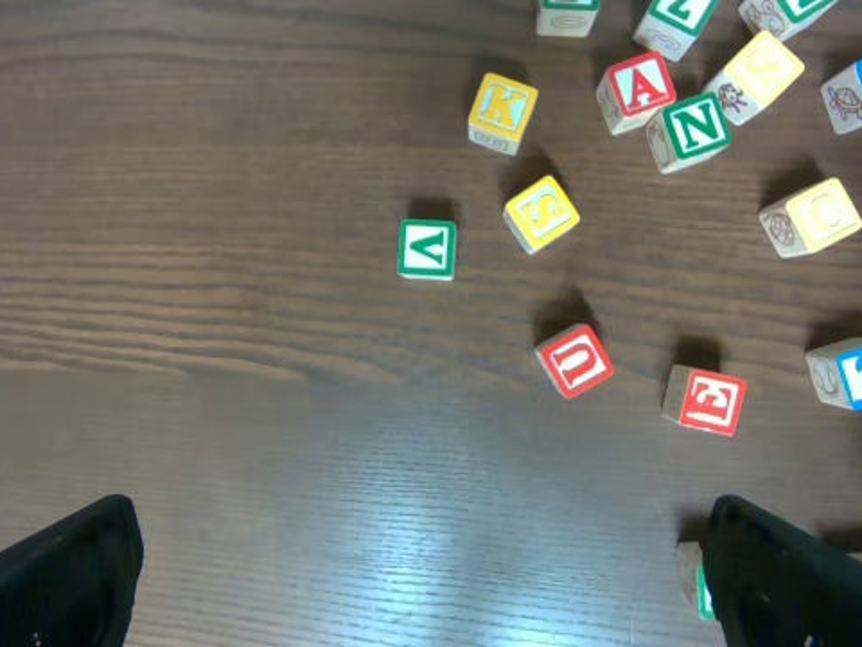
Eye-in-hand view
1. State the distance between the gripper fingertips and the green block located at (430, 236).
About 237 mm
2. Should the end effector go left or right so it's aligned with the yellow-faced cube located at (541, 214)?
Right
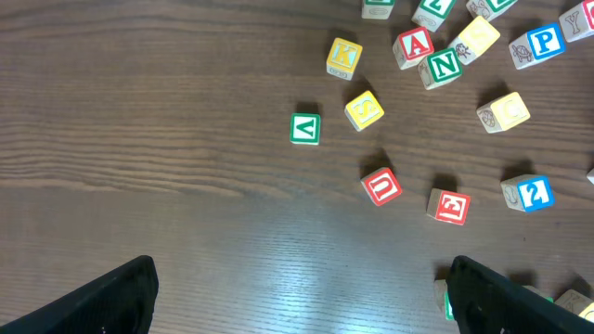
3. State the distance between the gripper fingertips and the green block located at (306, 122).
About 237 mm
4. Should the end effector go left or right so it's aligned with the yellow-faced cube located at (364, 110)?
Right
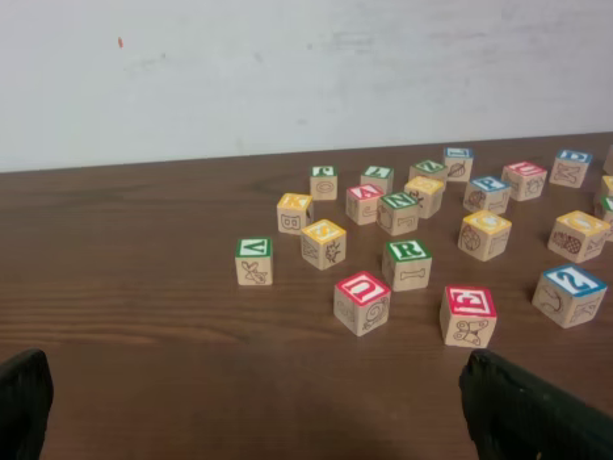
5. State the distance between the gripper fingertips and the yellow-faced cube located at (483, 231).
About 334 mm
